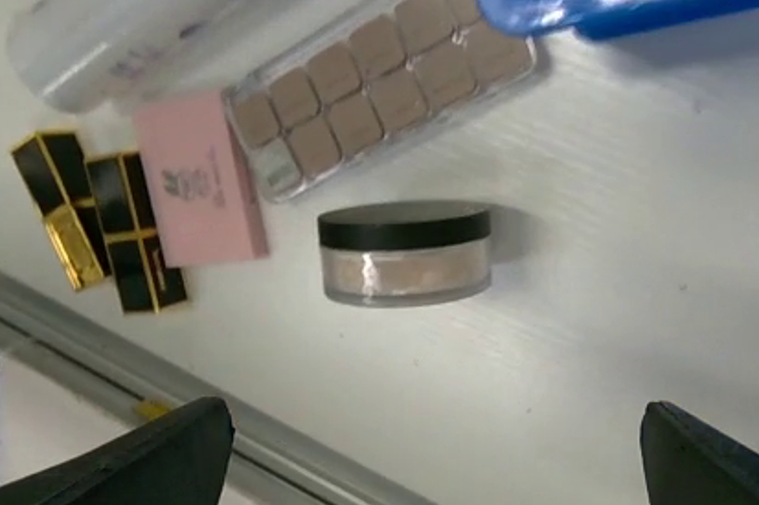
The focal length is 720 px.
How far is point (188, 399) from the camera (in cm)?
36.8
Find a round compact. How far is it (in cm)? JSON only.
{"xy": [394, 254], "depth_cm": 23.6}
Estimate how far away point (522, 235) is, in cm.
27.6
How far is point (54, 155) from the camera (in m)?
0.334
